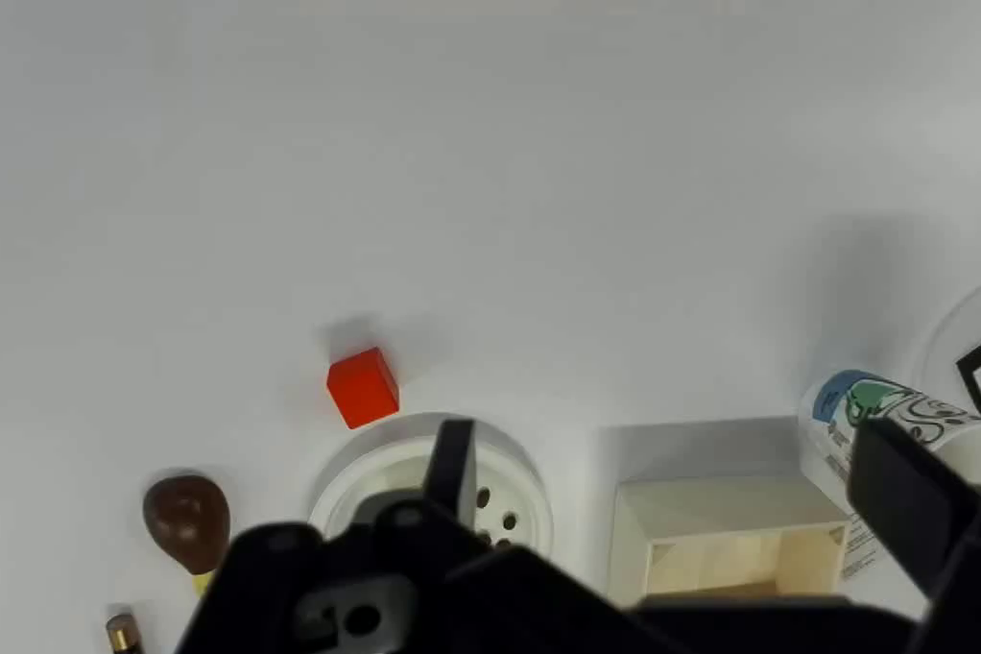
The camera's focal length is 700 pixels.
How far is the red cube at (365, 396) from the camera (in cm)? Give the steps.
Real size ≈ 3.8 cm
Edges: (350, 356), (375, 420)
Size in pixels = √((375 - 350)² + (420 - 356)²) = 69 px
Depth = focal length × real size / size in pixels = 700 × 3.8 / 69 = 38.6 cm
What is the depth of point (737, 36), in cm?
36.6
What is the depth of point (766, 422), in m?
0.458
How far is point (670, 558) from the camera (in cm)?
48.6
